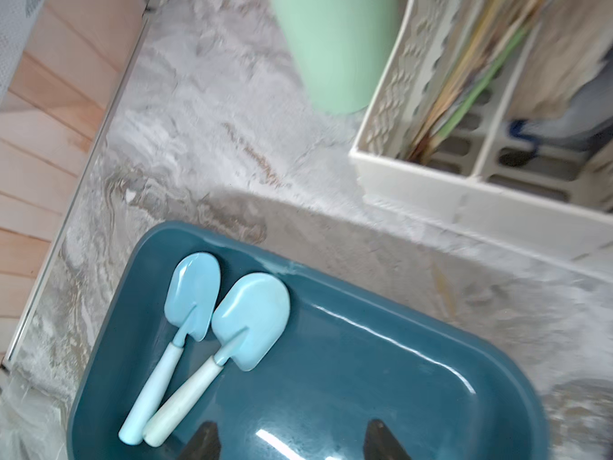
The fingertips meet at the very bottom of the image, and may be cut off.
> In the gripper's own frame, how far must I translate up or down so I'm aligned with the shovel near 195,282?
7.5 cm down
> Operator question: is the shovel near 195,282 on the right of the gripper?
No
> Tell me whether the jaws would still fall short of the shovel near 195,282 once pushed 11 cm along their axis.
Yes
